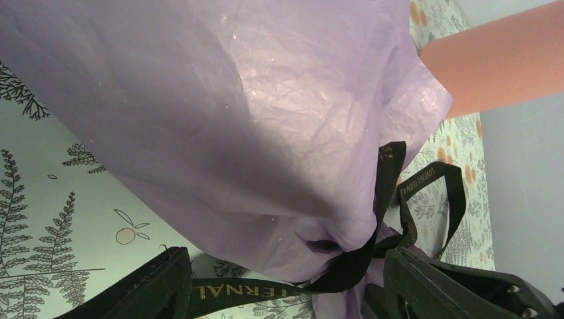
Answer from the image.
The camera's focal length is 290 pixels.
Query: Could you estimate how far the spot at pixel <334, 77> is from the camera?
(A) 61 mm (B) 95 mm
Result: (B) 95 mm
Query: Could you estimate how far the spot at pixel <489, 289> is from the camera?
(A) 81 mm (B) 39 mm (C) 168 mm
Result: (C) 168 mm
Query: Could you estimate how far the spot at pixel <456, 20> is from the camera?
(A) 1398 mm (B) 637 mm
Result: (B) 637 mm
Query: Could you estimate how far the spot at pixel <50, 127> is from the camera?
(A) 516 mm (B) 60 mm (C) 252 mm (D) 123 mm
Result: (D) 123 mm
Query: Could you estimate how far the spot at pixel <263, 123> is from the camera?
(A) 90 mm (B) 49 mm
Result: (A) 90 mm
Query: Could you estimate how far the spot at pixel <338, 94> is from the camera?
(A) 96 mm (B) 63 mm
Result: (A) 96 mm
